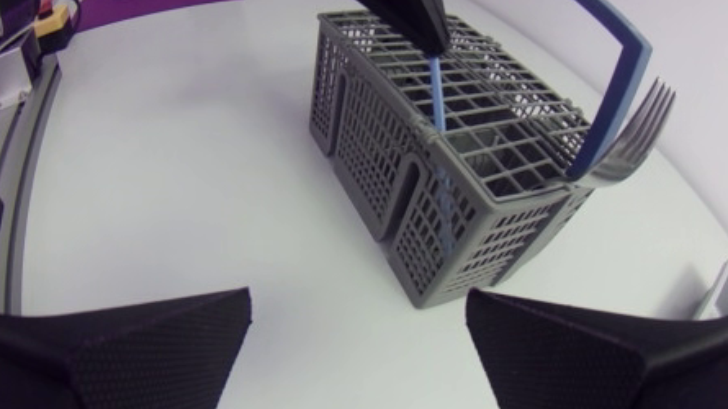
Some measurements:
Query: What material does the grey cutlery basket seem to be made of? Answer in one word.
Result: Plastic
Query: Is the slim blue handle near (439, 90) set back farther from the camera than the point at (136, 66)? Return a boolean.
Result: False
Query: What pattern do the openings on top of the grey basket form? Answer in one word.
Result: Grid
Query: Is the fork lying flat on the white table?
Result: No, it's upright.
